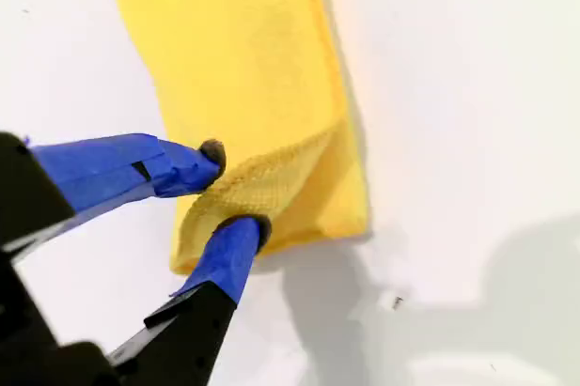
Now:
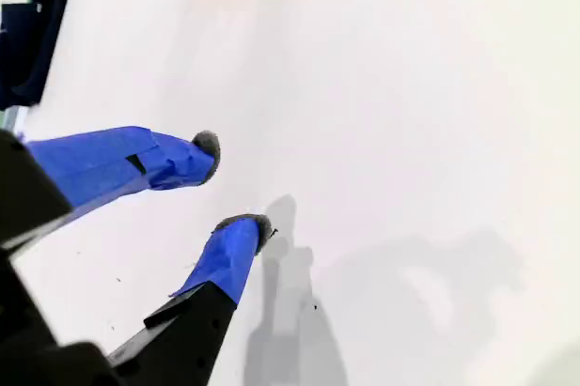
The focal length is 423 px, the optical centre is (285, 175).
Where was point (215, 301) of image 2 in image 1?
on the gripper
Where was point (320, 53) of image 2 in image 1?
[376, 118]
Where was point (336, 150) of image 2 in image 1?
[436, 209]
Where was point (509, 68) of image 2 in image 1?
out of view
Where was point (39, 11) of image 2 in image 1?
out of view
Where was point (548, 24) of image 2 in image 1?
out of view
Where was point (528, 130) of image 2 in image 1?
out of view
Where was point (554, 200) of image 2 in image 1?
out of view
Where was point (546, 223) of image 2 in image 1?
out of view
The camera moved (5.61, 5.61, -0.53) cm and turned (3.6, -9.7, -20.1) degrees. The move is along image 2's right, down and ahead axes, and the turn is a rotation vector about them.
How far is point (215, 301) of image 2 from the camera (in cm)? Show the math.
Same point in image 1: it moves with the camera, so can't triangulate
Estimated depth ~ 9.8 cm
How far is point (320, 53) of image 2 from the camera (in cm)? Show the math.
Same point in image 1: (376, 118)
Lens distortion: small
Corrected for the turn = (376, 118) rotated by (-3.6, 9.7, 20.1) degrees = (463, 191)
Parallax in x = 463 - 320 = 143 px
Pixels from centre = 463 - 285 = 178 px
Depth = (focal length * move right - pixels from centre * move ahead) / parallax = (423 * 5.61 - 178 * (-0.53)) / 143 = (2373.03 - (-94.34)) / 143 = 2467.37 / 143 = 17.3 cm
